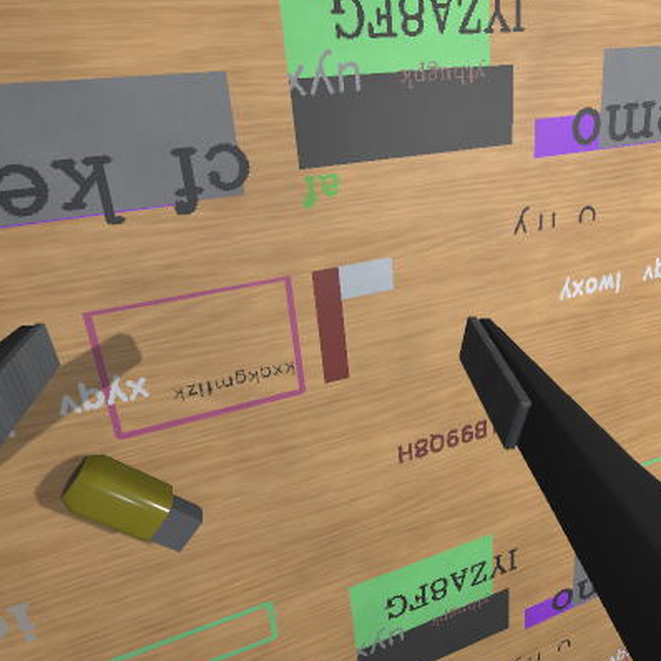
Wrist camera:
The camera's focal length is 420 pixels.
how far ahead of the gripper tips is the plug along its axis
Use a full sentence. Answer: In the pointing direction, the distance still to close between the jaws and the plug is 0.026m.
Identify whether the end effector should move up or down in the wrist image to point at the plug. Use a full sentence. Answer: In the gripper's camera frame, the direction toward the plug is down.
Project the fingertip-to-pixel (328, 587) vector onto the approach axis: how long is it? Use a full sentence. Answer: Only counting the approach direction, pixel (328, 587) is forward of the fingertip plane by 0.039m.
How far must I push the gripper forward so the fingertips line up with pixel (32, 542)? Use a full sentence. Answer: Pixel (32, 542) lies ahead of the gripper tips, along the gripper axis, by 0.026m.
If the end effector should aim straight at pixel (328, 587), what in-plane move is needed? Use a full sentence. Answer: To face pixel (328, 587) head-on, the hand should translate 0.022m to the right and 0.198m down.
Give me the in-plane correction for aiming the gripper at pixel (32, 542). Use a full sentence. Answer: To point right at pixel (32, 542), I need to shift 0.106m to the left and 0.125m down.
